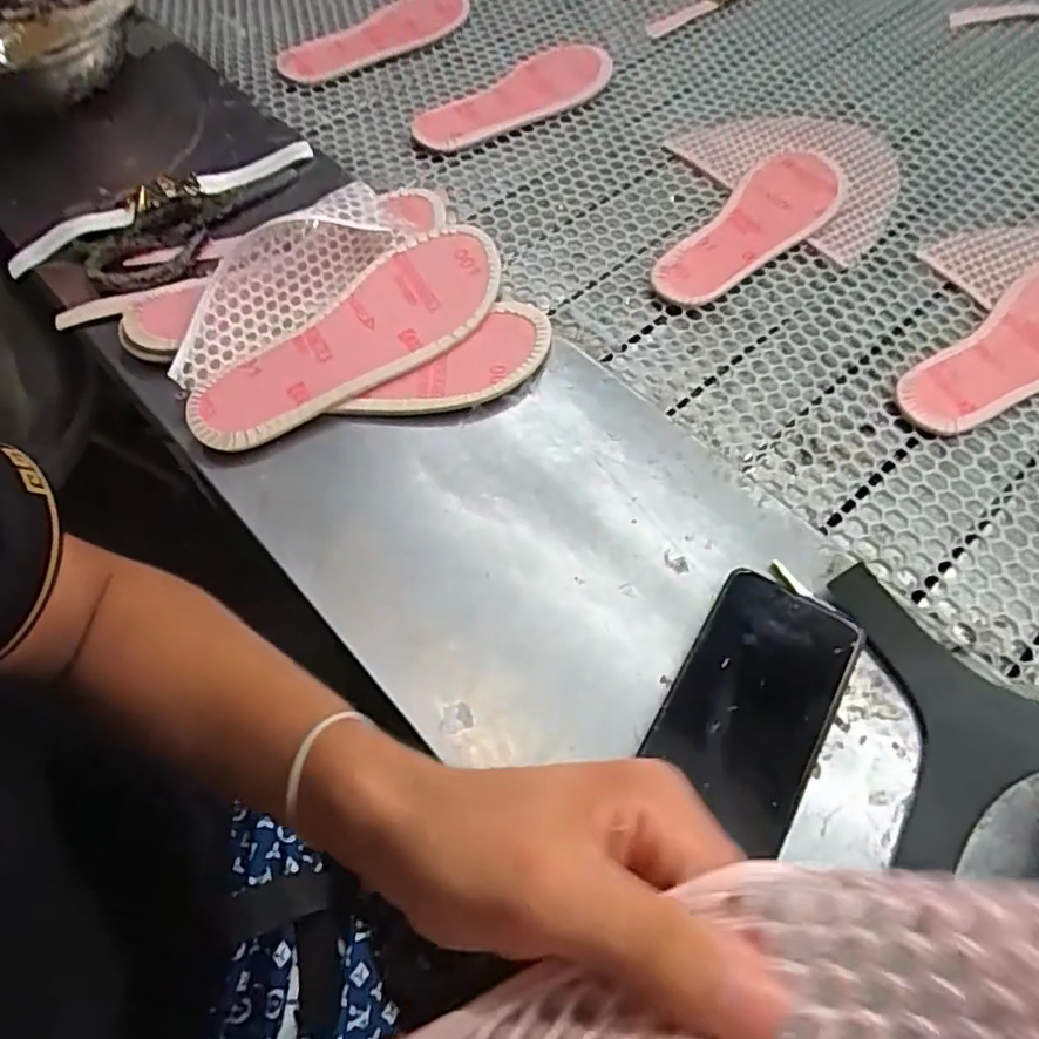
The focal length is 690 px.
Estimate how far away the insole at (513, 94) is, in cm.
65.0
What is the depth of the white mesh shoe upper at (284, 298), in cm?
48.1
